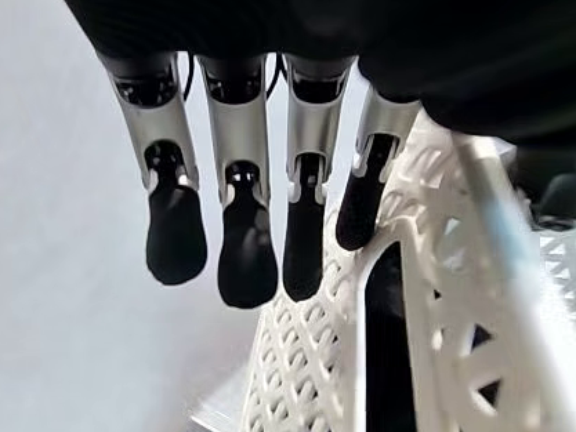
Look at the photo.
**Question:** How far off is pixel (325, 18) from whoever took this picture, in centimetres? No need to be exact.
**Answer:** roughly 6 centimetres

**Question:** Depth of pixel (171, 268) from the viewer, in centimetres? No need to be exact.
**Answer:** roughly 11 centimetres

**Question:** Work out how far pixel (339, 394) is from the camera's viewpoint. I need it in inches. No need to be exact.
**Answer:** roughly 5 inches

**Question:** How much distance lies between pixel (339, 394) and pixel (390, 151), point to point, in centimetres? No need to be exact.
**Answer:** roughly 7 centimetres

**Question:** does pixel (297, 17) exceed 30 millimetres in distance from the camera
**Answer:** yes

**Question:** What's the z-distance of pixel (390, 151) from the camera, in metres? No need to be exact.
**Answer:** roughly 0.12 metres

